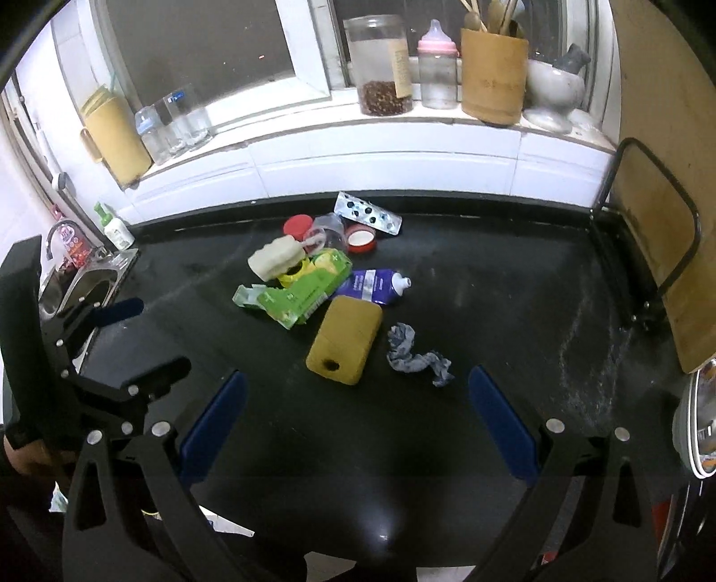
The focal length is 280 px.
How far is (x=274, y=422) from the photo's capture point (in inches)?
11.67

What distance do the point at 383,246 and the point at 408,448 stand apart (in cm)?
29.6

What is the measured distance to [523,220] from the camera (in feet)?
1.376

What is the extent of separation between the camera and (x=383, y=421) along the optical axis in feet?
0.930

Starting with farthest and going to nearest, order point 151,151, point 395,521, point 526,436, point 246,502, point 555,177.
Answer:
point 151,151, point 555,177, point 246,502, point 395,521, point 526,436

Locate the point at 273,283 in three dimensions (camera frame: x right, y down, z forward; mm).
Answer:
(-136, -16, 421)

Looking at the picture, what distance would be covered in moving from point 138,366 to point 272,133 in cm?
47.4

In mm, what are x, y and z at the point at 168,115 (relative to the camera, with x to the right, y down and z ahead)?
(-422, -392, 396)

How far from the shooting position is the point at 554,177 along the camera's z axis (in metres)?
0.347

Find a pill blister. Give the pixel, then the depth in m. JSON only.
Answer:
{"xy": [367, 213], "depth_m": 0.425}

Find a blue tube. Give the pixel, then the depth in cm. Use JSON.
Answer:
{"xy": [377, 285], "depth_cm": 37.4}

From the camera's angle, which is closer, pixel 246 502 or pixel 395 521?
pixel 395 521

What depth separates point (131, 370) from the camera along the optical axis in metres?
0.363

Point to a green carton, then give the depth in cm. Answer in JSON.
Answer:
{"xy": [304, 291], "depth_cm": 34.7}

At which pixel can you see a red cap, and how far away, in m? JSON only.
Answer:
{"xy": [296, 225], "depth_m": 0.427}

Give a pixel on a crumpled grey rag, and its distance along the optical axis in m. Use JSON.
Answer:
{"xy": [408, 363], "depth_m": 0.287}

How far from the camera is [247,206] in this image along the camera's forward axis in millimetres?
503

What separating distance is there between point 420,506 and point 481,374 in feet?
0.731

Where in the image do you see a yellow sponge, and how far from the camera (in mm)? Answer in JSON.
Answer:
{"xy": [345, 338], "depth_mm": 317}

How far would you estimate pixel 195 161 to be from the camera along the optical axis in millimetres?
429

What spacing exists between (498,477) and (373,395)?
0.178 metres

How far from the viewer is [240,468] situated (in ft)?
0.869

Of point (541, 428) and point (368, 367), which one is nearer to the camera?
point (541, 428)
